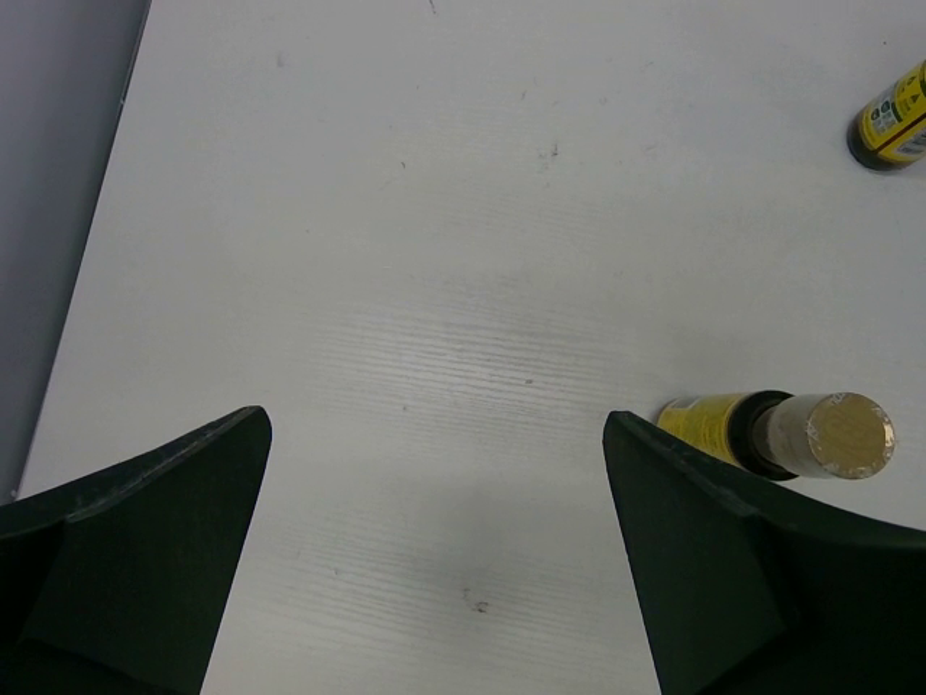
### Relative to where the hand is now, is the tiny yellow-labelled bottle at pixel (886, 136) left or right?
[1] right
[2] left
[1] right

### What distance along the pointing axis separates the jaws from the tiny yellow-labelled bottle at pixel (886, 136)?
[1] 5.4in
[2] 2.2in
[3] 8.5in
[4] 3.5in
[3] 8.5in

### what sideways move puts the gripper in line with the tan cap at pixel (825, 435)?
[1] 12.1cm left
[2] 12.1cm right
[2] 12.1cm right

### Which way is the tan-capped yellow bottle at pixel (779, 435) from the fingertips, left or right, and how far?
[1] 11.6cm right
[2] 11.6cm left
[1] 11.6cm right

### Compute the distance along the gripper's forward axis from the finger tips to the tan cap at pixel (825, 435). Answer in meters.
0.011m

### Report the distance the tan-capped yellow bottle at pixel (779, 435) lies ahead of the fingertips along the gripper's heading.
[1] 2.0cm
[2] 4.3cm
[1] 2.0cm

